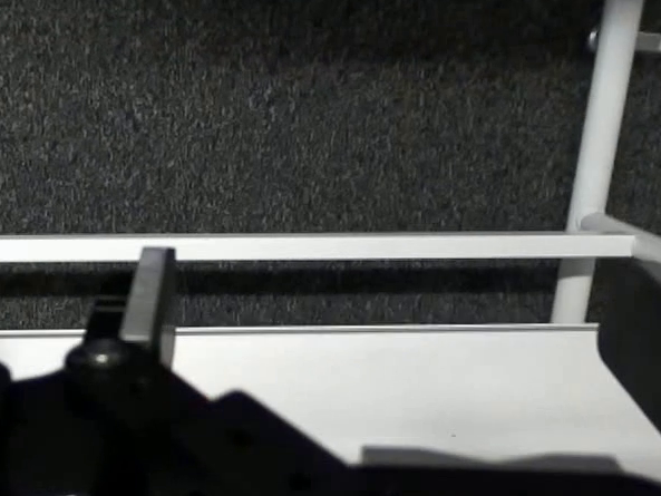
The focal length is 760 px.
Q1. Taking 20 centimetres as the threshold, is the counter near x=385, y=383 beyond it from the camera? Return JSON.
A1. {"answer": true}

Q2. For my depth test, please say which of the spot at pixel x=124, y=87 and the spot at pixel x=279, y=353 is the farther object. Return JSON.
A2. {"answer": "spot at pixel x=124, y=87"}

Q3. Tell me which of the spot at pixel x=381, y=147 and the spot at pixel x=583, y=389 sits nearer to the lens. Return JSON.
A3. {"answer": "spot at pixel x=583, y=389"}

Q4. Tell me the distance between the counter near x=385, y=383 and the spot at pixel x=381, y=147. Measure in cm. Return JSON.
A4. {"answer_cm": 69.0}

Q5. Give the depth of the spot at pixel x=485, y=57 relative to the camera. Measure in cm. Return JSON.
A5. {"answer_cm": 104.5}

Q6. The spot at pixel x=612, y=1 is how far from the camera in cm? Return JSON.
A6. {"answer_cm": 96.2}

